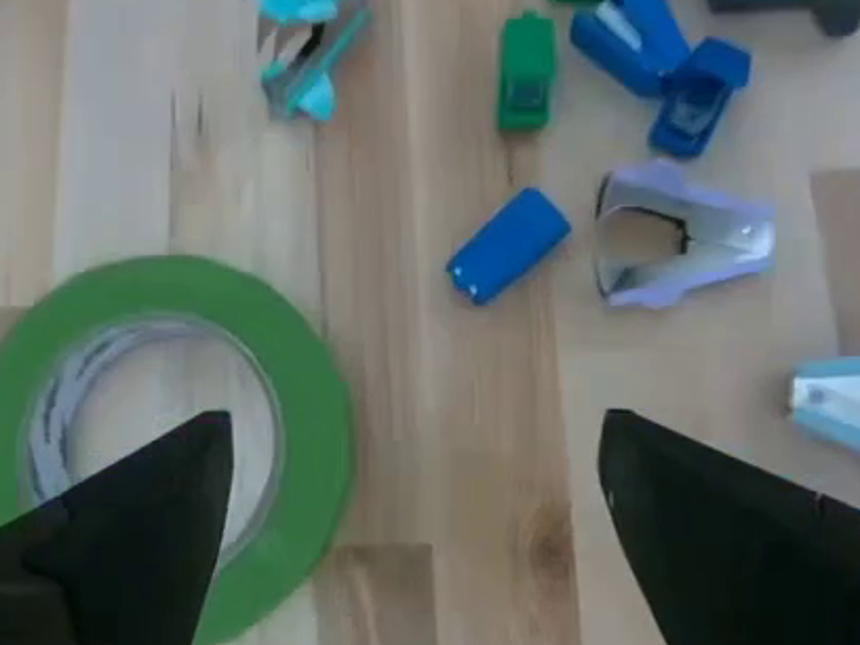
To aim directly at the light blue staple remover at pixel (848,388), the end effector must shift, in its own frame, down.
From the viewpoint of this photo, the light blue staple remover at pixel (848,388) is 20 cm away.
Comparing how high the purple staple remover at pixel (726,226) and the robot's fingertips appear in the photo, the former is higher.
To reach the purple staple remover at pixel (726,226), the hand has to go right.
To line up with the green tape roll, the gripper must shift left.
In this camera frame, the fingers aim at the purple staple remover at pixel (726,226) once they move up.
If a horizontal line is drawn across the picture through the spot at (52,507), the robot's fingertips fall above it.
